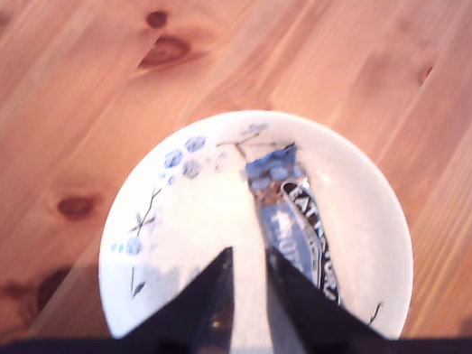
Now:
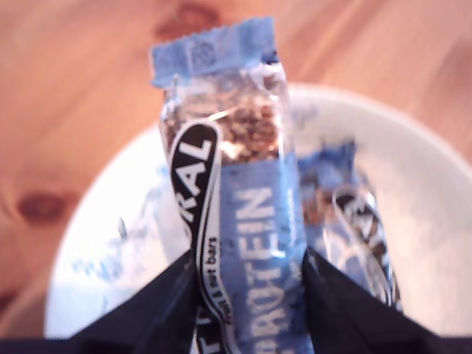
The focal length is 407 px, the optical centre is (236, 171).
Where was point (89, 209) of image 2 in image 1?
[117, 210]
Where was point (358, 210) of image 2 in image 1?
[298, 194]
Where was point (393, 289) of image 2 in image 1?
[323, 244]
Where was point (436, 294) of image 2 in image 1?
[353, 242]
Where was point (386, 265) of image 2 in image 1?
[318, 228]
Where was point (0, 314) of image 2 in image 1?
[57, 284]
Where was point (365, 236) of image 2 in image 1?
[303, 210]
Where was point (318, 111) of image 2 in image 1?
[268, 125]
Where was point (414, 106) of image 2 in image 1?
[339, 108]
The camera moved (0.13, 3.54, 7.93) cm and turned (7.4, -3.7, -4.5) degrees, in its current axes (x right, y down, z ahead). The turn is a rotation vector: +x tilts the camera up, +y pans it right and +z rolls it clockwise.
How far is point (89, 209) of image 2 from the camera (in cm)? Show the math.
In image 1: (117, 210)
Lens distortion: small
With the camera's turn undone = (117, 210) rotated by (-7.4, 3.7, 4.5) degrees = (138, 254)
Shift in x = 138 - 89 = 49 px
Pixels from centre = 138 - 236 = -98 px
Depth = (focal length * move right - pixels from centre * move ahead) / shift = (407 * 0.13 - (-98) * 7.93) / 49 = (52.91 - (-777.14)) / 49 = 830.05 / 49 = 16.9 cm
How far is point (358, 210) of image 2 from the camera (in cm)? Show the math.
In image 1: (298, 194)
Lens distortion: small
With the camera's turn undone = (298, 194) rotated by (-7.4, 3.7, 4.5) degrees = (322, 254)
Shift in y = 254 - 210 = 44 px
Pixels from centre = 254 - 171 = 83 px
Depth = (focal length * move down - pixels from centre * move ahead) / shift = (407 * 3.54 - 83 * 7.93) / 44 = (1440.78 - 658.19) / 44 = 782.59 / 44 = 17.8 cm
